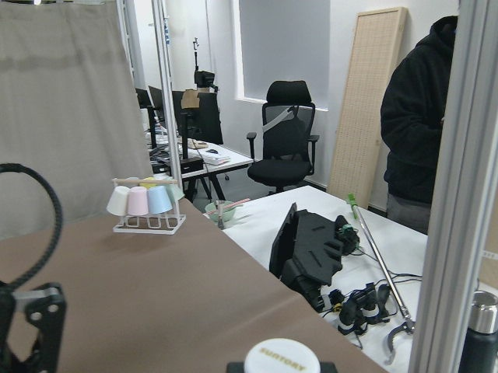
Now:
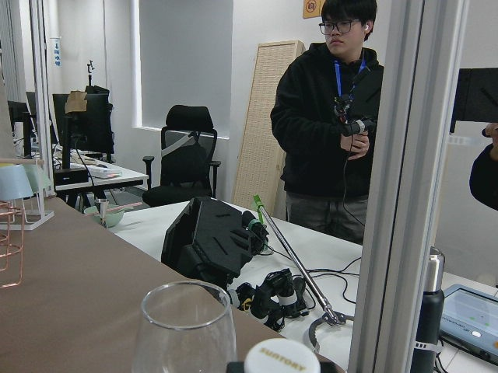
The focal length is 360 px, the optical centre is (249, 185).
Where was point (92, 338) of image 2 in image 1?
[227, 338]
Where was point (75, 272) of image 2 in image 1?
[208, 278]
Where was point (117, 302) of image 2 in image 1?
[240, 308]
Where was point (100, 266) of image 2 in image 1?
[225, 273]
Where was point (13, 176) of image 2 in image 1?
[158, 196]
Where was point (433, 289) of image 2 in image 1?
[490, 331]
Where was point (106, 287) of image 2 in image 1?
[231, 293]
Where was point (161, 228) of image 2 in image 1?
[267, 224]
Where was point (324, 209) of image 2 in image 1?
[419, 204]
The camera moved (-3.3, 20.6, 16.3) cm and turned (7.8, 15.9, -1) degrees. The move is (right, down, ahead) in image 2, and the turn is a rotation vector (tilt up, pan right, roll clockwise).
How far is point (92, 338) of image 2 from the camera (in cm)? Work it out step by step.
Match in image 1: (227, 338)
Lens distortion: small
With the camera's turn undone = (227, 338) rotated by (-7.8, -15.9, 1) degrees = (113, 411)
Parallax in y = 411 - 338 = 73 px
Pixels from centre = 411 - 185 = 226 px
Depth = (focal length * move down - pixels from centre * move ahead) / parallax = (360 * 20.6 - 226 * 16.3) / 73 = (7416 - 3683.8) / 73 = 3732.2 / 73 = 51.1 cm
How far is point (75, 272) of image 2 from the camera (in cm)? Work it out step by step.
Match in image 1: (208, 278)
Lens distortion: small
With the camera's turn undone = (208, 278) rotated by (-7.8, -15.9, 1) degrees = (93, 341)
Parallax in y = 341 - 272 = 69 px
Pixels from centre = 341 - 185 = 156 px
Depth = (focal length * move down - pixels from centre * move ahead) / parallax = (360 * 20.6 - 156 * 16.3) / 69 = (7416 - 2542.8) / 69 = 4873.2 / 69 = 70.6 cm
